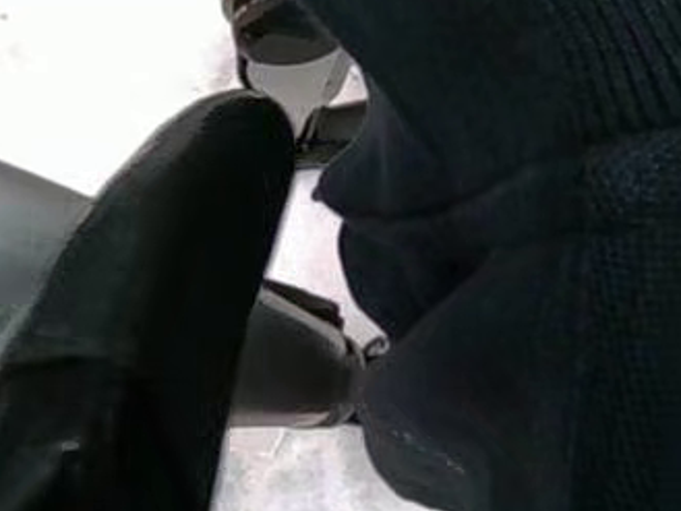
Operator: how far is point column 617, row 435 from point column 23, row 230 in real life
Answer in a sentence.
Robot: The direct distance between point column 23, row 230 and point column 617, row 435 works out to 0.261 m.
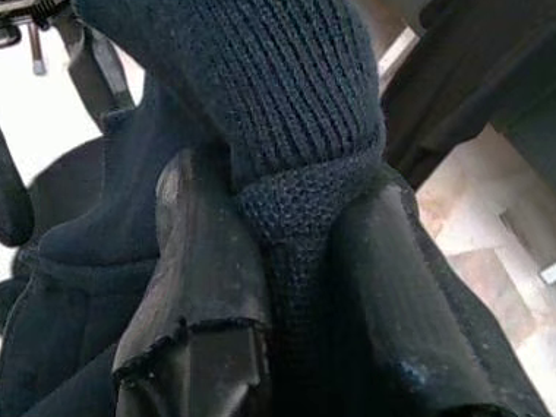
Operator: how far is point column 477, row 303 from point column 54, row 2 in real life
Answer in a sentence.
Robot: The direct distance between point column 54, row 2 and point column 477, row 303 works out to 0.234 m.
